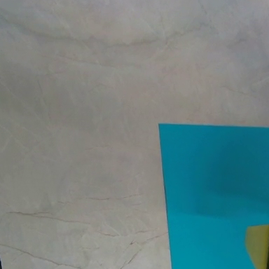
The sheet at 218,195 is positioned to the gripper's right.
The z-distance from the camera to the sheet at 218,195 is 24.4 centimeters.
